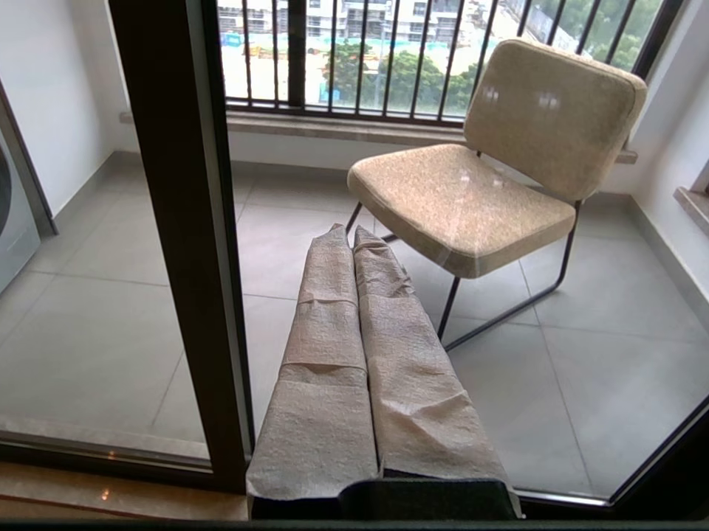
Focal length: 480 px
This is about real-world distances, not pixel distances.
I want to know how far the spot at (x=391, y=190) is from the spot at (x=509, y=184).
395 mm
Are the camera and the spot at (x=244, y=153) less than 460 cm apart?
Yep
